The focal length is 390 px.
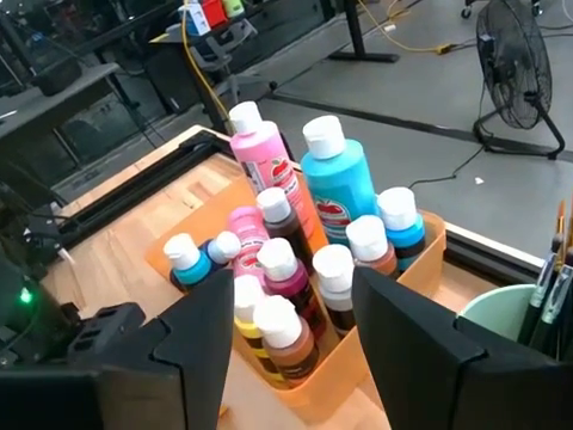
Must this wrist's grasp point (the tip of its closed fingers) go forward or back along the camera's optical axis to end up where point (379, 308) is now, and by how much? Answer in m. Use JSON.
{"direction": "back", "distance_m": 0.022}

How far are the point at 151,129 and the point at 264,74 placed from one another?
1.163 meters

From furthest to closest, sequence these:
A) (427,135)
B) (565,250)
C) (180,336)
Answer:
(427,135), (565,250), (180,336)

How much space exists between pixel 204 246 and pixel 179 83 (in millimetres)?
3308

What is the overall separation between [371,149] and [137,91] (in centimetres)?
247.8

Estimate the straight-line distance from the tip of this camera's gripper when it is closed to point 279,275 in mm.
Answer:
187

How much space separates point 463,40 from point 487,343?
10.274ft

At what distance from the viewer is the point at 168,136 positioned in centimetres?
316.9

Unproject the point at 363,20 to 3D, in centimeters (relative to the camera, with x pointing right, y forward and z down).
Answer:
(72.9, 372.0, -185.3)

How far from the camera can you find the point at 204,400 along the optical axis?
72 millimetres

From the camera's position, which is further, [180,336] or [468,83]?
[468,83]

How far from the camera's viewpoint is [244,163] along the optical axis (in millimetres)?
377

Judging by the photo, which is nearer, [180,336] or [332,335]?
[180,336]

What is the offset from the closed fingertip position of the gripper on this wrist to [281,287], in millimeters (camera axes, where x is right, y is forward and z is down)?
(-8, 188, 37)

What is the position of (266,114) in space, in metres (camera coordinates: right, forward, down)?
(-0.151, 2.890, -0.755)

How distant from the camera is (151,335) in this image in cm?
6.5

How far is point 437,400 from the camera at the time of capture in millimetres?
67

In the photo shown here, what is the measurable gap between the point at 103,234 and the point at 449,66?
2.519m

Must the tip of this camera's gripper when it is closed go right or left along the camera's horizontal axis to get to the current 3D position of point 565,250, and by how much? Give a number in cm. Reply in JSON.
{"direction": "right", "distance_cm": 12.4}

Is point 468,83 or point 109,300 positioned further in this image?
point 468,83

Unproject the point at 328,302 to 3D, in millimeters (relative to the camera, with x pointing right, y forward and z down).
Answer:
(30, 281, 63)

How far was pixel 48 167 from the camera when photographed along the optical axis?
317.6 centimetres

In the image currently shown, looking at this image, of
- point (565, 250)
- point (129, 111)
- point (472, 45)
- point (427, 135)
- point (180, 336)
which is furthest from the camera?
point (129, 111)

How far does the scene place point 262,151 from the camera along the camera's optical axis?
36.4 cm

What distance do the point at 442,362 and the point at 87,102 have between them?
44.18 inches

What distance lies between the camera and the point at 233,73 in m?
3.559

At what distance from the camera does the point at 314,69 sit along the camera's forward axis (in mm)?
3246
